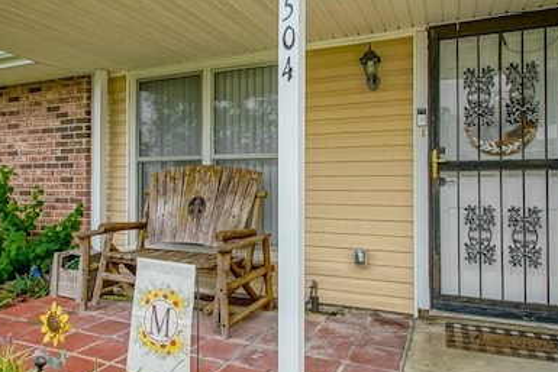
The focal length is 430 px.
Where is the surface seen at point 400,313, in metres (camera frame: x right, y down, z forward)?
(0.86, 0.90, 3.19)

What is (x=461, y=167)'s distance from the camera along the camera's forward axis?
120 inches

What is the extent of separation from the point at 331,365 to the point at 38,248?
291 centimetres

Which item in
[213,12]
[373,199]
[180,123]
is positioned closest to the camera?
[213,12]

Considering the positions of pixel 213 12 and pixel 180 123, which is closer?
pixel 213 12

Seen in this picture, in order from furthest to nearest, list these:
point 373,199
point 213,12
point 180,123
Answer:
point 180,123 → point 373,199 → point 213,12

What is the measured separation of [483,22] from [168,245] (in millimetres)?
2986

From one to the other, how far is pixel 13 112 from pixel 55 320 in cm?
371

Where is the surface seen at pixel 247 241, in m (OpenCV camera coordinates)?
(-0.22, 0.36, 2.91)

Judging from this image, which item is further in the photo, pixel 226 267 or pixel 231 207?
pixel 231 207

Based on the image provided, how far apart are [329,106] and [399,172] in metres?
0.72

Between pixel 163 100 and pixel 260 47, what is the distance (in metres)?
1.20

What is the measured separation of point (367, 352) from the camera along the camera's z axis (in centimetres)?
254

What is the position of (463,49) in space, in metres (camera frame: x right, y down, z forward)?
(1.27, -0.95, 3.05)

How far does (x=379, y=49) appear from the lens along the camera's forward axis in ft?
10.5

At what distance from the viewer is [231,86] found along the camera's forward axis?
3.79m

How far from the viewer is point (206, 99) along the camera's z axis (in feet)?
12.5

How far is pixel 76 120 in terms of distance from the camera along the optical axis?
4256mm

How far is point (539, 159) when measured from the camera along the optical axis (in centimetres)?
290

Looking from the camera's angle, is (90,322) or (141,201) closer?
(90,322)

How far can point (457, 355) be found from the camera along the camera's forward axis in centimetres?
251

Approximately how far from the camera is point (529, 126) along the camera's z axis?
293 cm

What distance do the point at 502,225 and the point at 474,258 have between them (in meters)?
0.29
